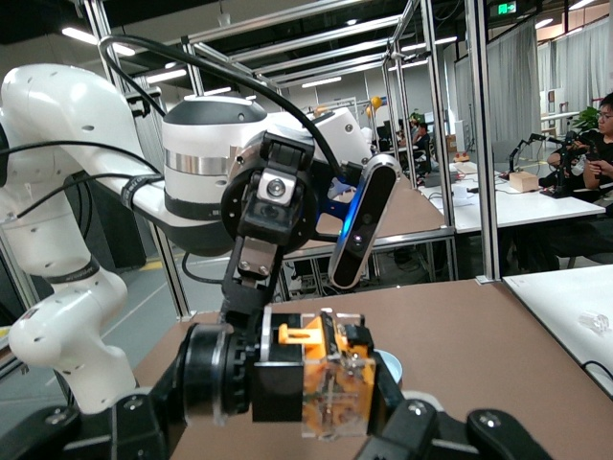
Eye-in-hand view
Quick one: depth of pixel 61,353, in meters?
0.615 meters
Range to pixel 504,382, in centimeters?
80.1 centimeters
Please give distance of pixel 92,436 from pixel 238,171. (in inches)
8.3 inches
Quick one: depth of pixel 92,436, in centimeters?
10.5 centimeters
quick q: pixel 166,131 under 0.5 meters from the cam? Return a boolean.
true
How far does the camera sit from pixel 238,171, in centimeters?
28.6 centimeters
